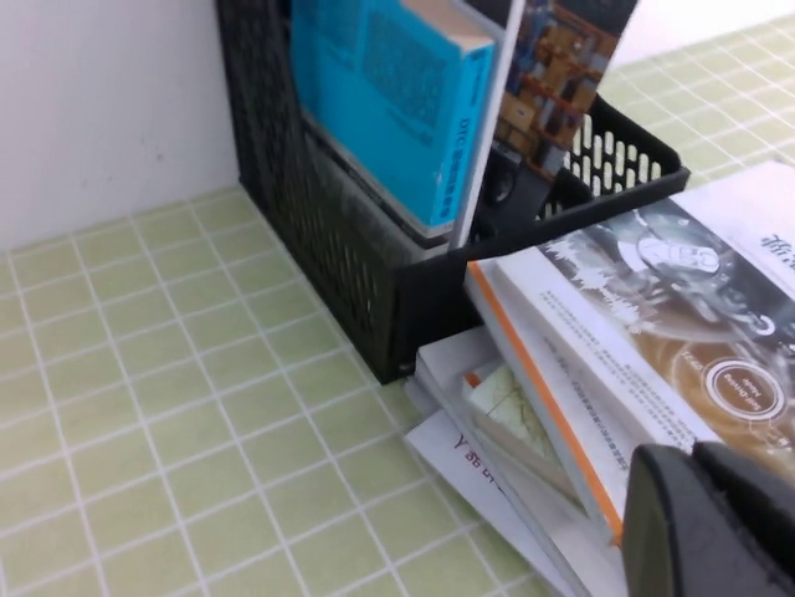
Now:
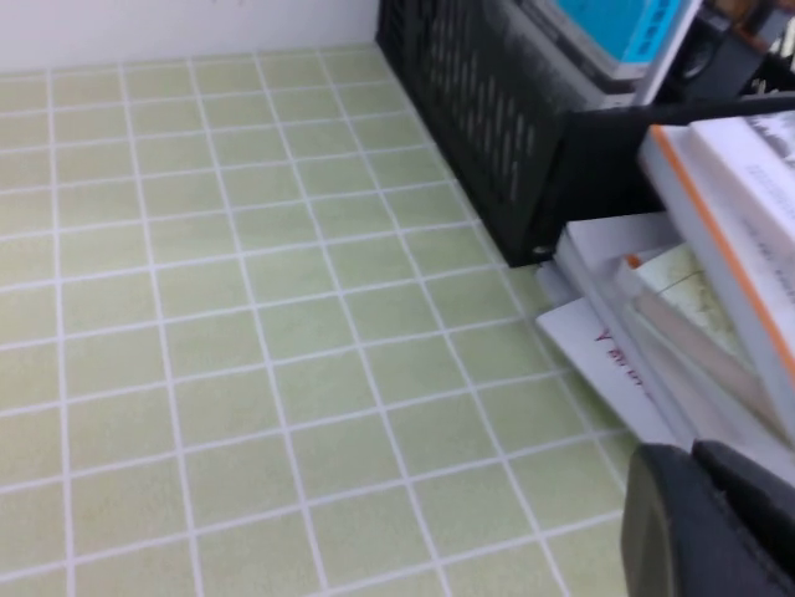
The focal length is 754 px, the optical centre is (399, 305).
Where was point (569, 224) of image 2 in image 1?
[420, 349]
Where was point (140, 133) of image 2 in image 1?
[37, 318]
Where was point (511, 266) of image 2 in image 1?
[383, 384]
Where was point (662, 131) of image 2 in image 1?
[477, 265]
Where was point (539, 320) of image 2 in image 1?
[407, 437]
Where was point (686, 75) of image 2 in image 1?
[497, 199]
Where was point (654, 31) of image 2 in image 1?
[450, 200]
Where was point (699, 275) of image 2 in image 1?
[518, 391]
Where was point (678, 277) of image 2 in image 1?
[501, 397]
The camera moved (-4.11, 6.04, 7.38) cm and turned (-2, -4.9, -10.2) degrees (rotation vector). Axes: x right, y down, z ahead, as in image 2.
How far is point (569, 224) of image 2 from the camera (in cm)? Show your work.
Same point in image 1: (420, 349)
Lens distortion: small
With the camera's turn undone = (420, 349) rotated by (2, 4.9, 10.2) degrees = (479, 332)
Shift in y = 332 - 224 = 108 px
Pixels from centre = 332 - 305 = 27 px
Depth = (focal length · move down - pixels from centre · move ahead) / shift = (754 · 6.04 - 27 · 7.38) / 108 = (4554.16 - 199.26) / 108 = 4354.9 / 108 = 40.3 cm
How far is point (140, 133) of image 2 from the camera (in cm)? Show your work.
Same point in image 1: (37, 318)
Lens distortion: small
With the camera's turn undone = (37, 318) rotated by (2, 4.9, 10.2) degrees = (118, 235)
Shift in y = 235 - 133 = 102 px
Pixels from centre = 235 - 305 = -70 px
Depth = (focal length · move down - pixels from centre · move ahead) / shift = (754 · 6.04 - (-70) · 7.38) / 102 = (4554.16 - (-516.6)) / 102 = 5070.76 / 102 = 49.7 cm
